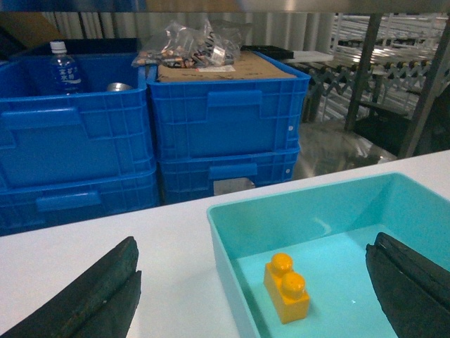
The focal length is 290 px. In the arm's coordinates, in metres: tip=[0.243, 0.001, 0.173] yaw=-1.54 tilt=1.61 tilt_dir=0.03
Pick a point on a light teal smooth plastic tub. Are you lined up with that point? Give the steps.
Light teal smooth plastic tub: pixel (324, 224)
Going straight down, the gripper lands: below the picture
Error right in the picture ≈ 0.138 m
Error up in the picture ≈ 0.275 m
Picture right, in the arm's axes = (cos(yaw), sin(yaw)) = (cos(-1.54), sin(-1.54)) = (0.031, -1.000)
Picture up, in the arm's axes = (-sin(yaw), cos(yaw)) = (1.000, 0.031)
Move = error right × picture right + error up × picture up = 0.138 × (0.031, -1.000) + 0.275 × (1.000, 0.031) = (0.279, -0.129) m
Target = tip + move = (0.243, 0.001) + (0.279, -0.129) = (0.522, -0.128) m
Distance to move = √(0.279² + (-0.129)²) = 0.307 m
Lined up (within 0.02 m)? 0.307 ≥ 0.02, so no
